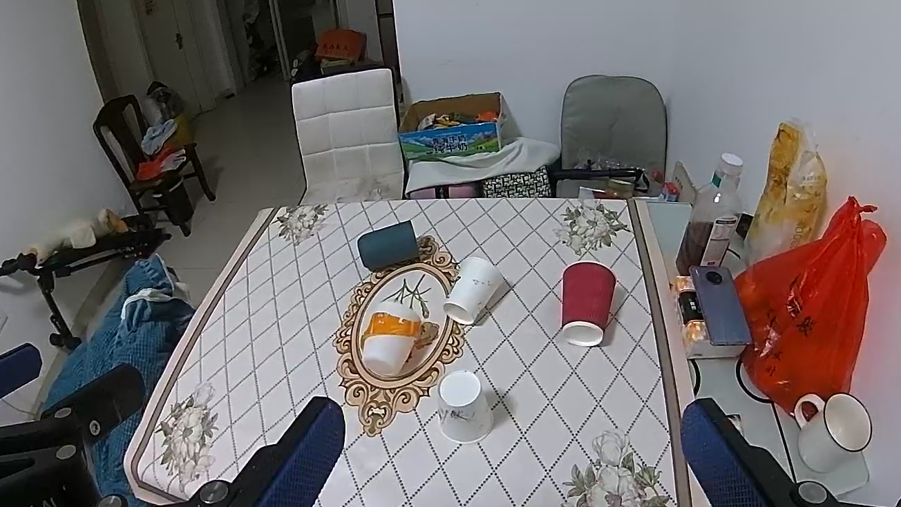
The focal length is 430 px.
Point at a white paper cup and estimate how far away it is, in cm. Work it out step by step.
Pixel: (477, 281)
Opposite edges: (449, 317), (489, 262)
Apparent span = √((489 − 449)² + (317 − 262)²) = 68 px
Actual span ≈ 10.7 cm
Depth = focal length × actual span ÷ apparent span = 430 × 10.7 ÷ 68 = 67.7 cm
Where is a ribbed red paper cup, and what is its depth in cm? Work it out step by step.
Pixel: (589, 281)
Opposite edges: (578, 344), (592, 262)
Apparent span = √((592 − 578)² + (344 − 262)²) = 83 px
Actual span ≈ 12.8 cm
Depth = focal length × actual span ÷ apparent span = 430 × 12.8 ÷ 83 = 66.3 cm
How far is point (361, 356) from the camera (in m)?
0.621
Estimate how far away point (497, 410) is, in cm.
55.7
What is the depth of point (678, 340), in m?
0.623
